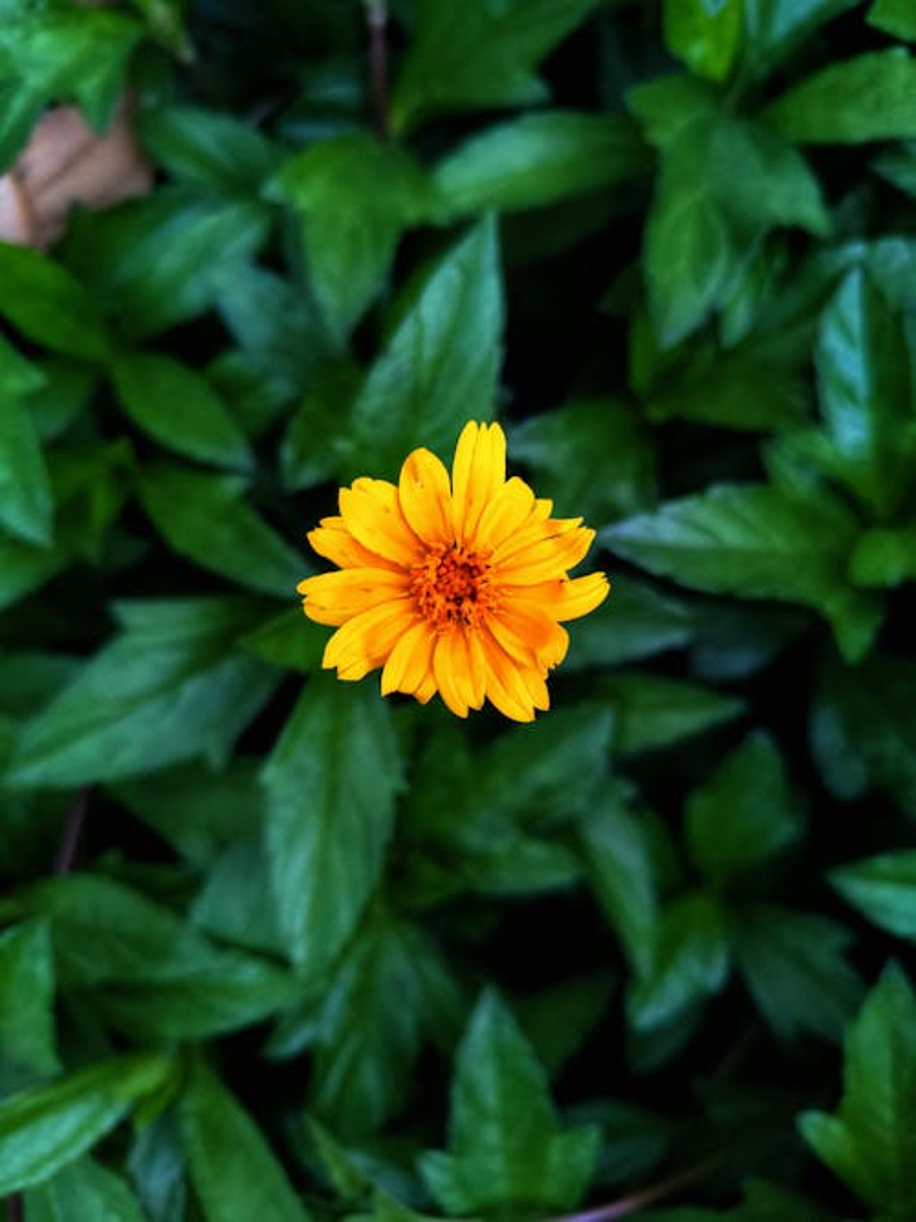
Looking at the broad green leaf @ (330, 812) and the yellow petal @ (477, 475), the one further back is the broad green leaf.
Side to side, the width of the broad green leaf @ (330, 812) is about 1.3 cm.
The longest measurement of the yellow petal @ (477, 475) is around 1.1 cm.
